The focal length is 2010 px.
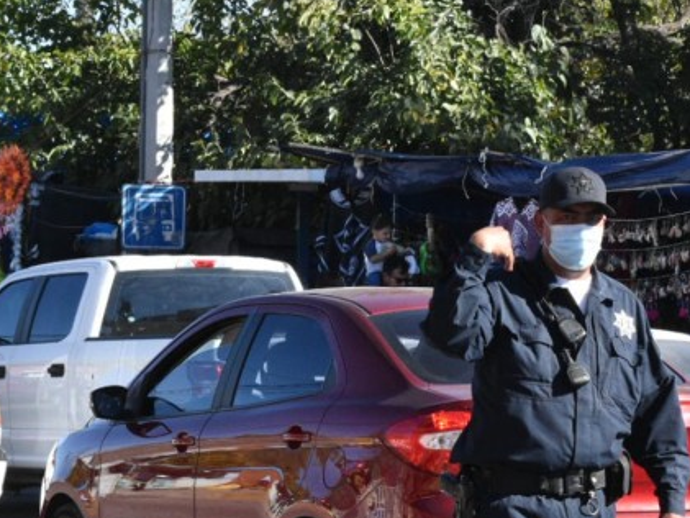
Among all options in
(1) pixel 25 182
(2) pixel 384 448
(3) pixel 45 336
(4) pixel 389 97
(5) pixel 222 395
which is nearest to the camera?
(2) pixel 384 448

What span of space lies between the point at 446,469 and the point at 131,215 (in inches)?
538

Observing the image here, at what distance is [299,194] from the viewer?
22279 millimetres

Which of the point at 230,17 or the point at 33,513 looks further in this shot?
the point at 230,17

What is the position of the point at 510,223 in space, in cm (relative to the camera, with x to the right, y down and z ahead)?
(144, -31, 1751)

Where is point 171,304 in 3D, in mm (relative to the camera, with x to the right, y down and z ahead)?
(-1294, 336, 15015)

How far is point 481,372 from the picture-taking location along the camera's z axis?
5.60 m

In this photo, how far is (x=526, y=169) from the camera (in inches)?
691

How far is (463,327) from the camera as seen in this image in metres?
5.37

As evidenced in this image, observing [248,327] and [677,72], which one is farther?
[677,72]

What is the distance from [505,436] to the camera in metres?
5.46

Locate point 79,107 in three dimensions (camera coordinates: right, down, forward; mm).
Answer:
(-3421, -1950, 26090)

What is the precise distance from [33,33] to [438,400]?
19836 mm

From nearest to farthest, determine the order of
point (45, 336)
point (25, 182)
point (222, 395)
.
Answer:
point (222, 395) → point (45, 336) → point (25, 182)

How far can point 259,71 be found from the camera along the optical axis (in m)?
25.2

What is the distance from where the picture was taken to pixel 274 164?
23.3m

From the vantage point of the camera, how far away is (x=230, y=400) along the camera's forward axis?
8.99 meters

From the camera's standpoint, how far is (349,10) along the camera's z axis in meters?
23.5

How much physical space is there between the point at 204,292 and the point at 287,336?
6223 millimetres

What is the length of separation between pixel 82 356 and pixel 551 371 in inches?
384

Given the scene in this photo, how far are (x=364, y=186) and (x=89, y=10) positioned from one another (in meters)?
9.08

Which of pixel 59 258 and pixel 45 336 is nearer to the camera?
pixel 45 336

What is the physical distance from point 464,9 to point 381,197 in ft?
23.7
